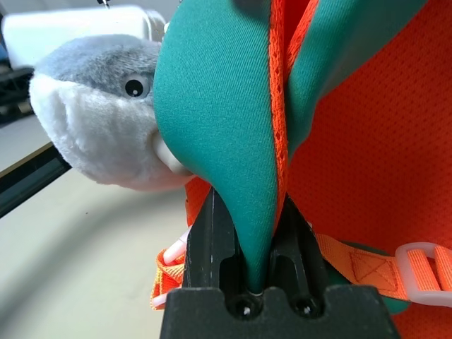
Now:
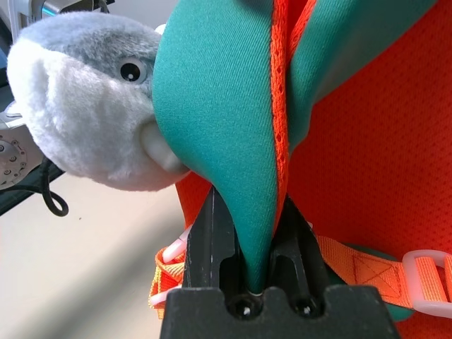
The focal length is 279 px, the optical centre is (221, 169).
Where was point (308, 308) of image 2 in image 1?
on the gripper
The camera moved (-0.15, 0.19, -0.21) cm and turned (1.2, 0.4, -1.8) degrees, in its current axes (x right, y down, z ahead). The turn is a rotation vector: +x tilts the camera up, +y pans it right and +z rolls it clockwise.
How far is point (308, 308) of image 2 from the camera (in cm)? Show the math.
Same point in image 1: it moves with the camera, so can't triangulate
Depth by eye: about 6.6 cm
